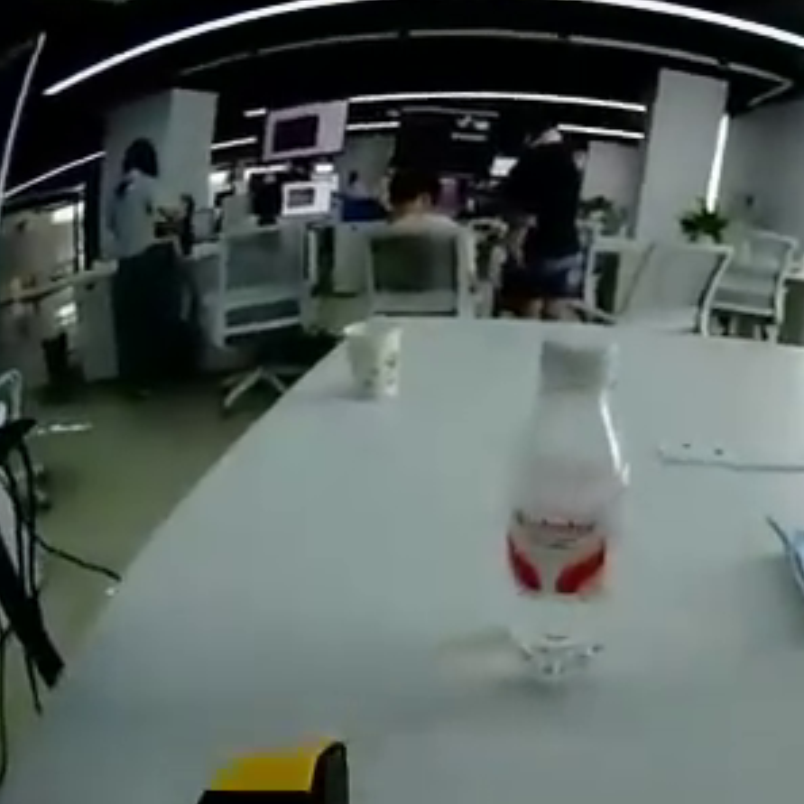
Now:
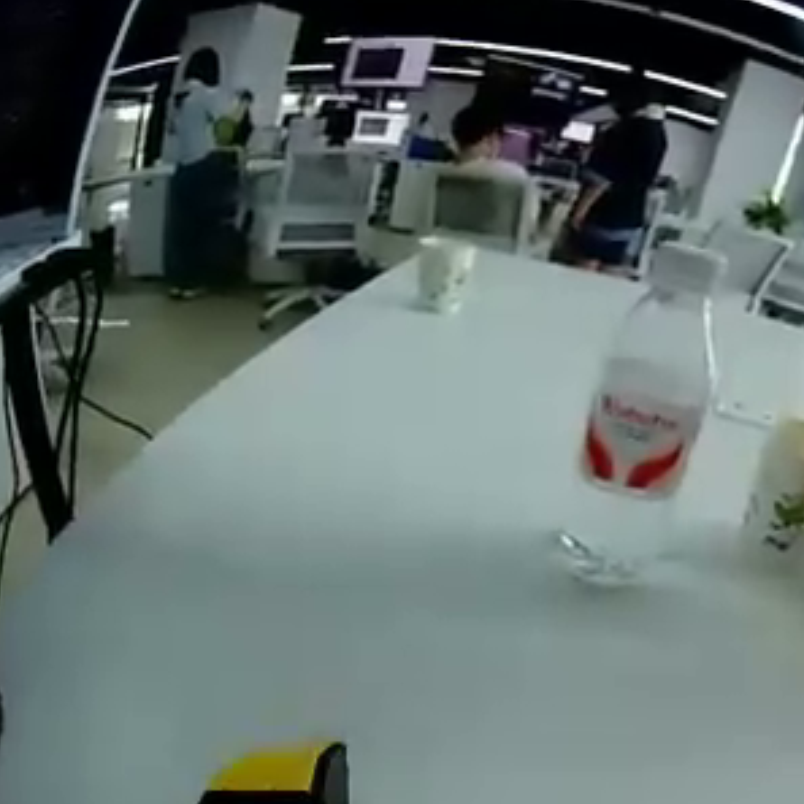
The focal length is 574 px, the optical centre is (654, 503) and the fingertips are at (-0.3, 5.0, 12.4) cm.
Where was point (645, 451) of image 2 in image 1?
[568, 557]
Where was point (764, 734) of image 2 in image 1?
out of view
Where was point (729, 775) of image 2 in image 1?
out of view
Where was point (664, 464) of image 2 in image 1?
[590, 567]
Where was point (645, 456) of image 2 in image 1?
[569, 561]
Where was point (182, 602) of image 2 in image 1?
[171, 754]
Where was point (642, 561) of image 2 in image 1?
[596, 645]
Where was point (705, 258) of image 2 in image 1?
[591, 352]
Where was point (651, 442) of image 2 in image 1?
[571, 549]
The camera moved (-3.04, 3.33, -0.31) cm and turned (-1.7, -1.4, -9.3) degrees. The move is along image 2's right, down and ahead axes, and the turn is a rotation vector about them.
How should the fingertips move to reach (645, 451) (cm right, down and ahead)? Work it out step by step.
In image 1: (568, 557)
Lens distortion: small
With the camera's turn undone = (568, 557) rotated by (1.7, 1.4, 9.3) degrees = (576, 526)
Parallax in y = 526 - 451 = 75 px
Pixels from centre = 526 - 503 = 23 px
Depth = (focal length * move down - pixels from centre * move ahead) / parallax = (574 * 3.33 - 23 * (-0.31)) / 75 = (1911.42 - (-7.13)) / 75 = 1918.55 / 75 = 25.6 cm
Right of the camera = (x - centre x) * depth / focal length = (645 - 654) * 25.6 / 574 = -0.4 cm
Down from the camera = (y - centre y) * depth / focal length = (451 - 503) * 25.6 / 574 = -2.3 cm
From the fingertips = (right, down, depth) - fingertips = (-0.4, -2.3, 25.6) - (-0.3, 5.0, 12.4) = (-0.1, -7.3, 13.2) cm
Between the fingers? no
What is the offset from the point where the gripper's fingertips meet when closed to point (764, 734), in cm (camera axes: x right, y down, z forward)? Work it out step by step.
In image 1: out of view, so can't triangulate
Depth: about 24.8 cm
Right of the camera: about 5.1 cm
Down from the camera: about 10.7 cm
From the fingertips = (right, down, depth) - fingertips = (5.1, 10.7, 24.8) - (-0.3, 5.0, 12.4) = (5.4, 5.7, 12.4) cm
Between the fingers? no
